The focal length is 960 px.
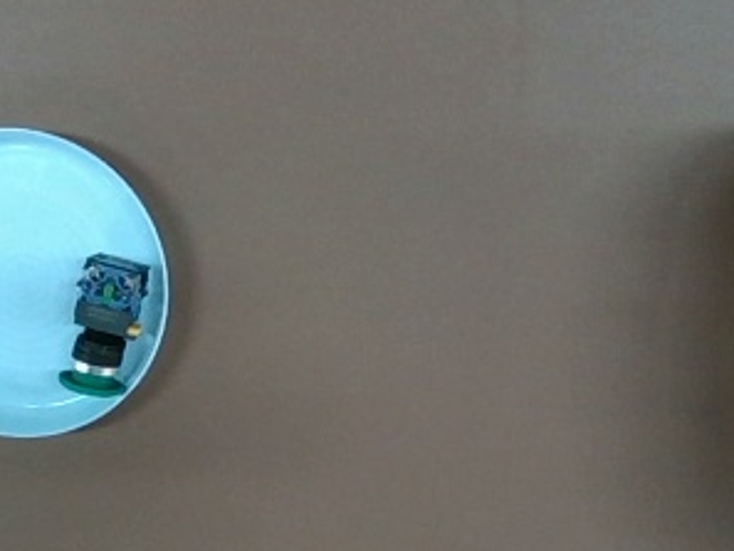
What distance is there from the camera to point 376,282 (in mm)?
558

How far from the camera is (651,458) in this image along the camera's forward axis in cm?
57.2

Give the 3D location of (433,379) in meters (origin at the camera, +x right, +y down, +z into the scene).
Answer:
(0.038, 0.061, 0.567)

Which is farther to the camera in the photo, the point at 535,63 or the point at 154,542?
the point at 154,542

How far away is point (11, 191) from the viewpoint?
551 millimetres

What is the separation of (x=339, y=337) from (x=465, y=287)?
0.08 meters

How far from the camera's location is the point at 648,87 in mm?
536

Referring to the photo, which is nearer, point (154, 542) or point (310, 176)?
point (310, 176)

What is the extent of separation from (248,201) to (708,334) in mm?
271

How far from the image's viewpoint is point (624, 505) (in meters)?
0.58

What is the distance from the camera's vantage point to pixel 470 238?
0.55m

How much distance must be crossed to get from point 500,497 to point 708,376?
137 millimetres

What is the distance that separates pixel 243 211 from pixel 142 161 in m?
0.07

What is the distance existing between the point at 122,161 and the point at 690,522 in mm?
393

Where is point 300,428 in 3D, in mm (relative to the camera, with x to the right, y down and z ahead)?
(-41, 92, 574)

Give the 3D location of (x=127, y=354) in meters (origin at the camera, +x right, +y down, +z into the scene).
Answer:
(-0.142, 0.047, 0.557)

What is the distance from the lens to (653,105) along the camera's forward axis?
53.8 centimetres

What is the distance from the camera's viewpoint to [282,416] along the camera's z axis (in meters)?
0.57

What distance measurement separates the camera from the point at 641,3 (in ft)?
1.73

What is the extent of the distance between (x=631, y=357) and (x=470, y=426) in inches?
3.92
